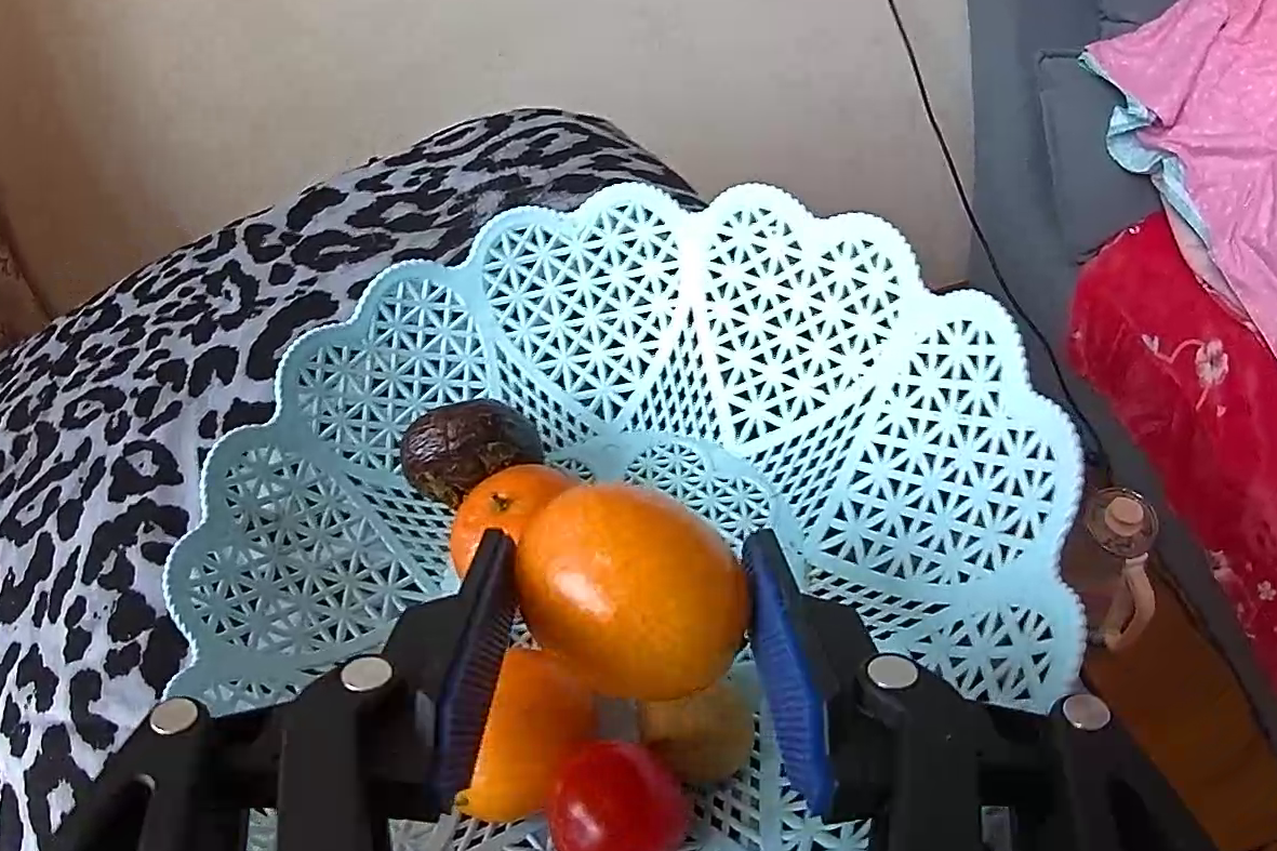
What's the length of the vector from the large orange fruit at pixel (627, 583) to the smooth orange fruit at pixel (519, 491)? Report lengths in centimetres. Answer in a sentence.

The straight-line distance between the large orange fruit at pixel (627, 583) and the smooth orange fruit at pixel (519, 491) is 6.5 centimetres.

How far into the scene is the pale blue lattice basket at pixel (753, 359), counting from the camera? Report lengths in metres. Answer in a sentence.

The z-distance from the camera to the pale blue lattice basket at pixel (753, 359) is 0.202 metres.

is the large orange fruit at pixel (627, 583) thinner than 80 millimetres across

yes

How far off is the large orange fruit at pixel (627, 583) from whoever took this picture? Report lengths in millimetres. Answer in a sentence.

The range from the camera to the large orange fruit at pixel (627, 583) is 102 millimetres.

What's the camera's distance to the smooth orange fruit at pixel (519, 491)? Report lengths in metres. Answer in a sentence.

In camera coordinates, the smooth orange fruit at pixel (519, 491) has a depth of 0.161 metres.

